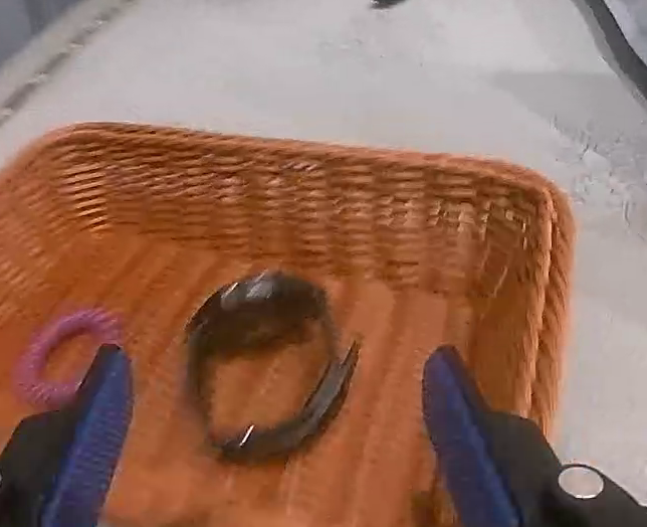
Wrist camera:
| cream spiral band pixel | not in the image |
| camera depth of the black wristwatch | 252 mm |
| the orange wicker basket located at [386, 202] → point [498, 436] length | 202 mm |
